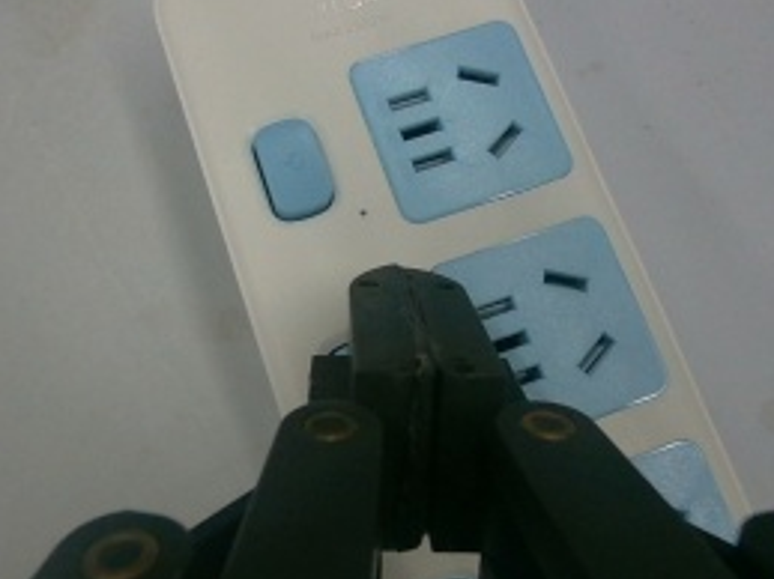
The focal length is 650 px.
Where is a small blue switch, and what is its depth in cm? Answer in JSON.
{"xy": [294, 165], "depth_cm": 11.6}
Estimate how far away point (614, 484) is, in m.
0.060
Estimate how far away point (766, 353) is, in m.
0.142
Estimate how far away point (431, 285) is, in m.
0.095
